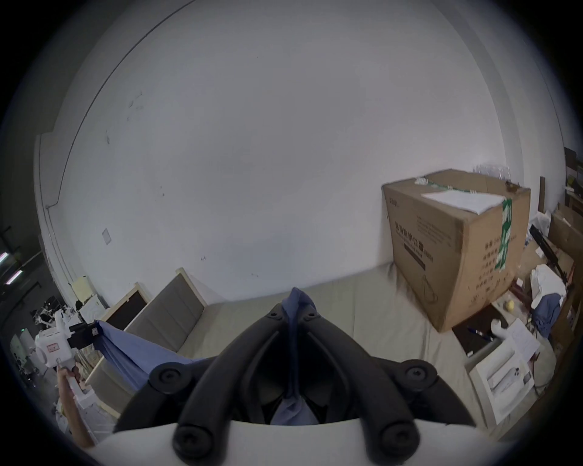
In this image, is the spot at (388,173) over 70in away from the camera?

No

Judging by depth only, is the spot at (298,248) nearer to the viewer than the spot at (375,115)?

No

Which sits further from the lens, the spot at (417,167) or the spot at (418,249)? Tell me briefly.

I think the spot at (417,167).

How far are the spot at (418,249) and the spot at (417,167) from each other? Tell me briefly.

Straight line: 19.7in.

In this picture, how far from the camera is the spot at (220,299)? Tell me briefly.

Looks like 50.0in.

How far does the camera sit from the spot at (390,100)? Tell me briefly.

I'd estimate 25.8in.

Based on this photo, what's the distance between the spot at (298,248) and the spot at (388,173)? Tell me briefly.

About 26.8in apart.

